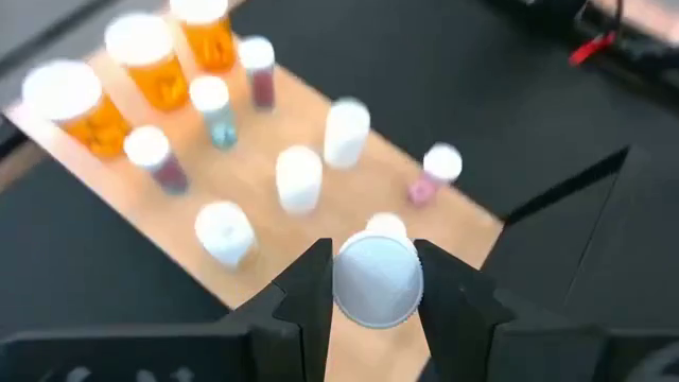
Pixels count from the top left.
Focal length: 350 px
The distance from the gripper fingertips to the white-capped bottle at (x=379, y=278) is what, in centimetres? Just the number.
2
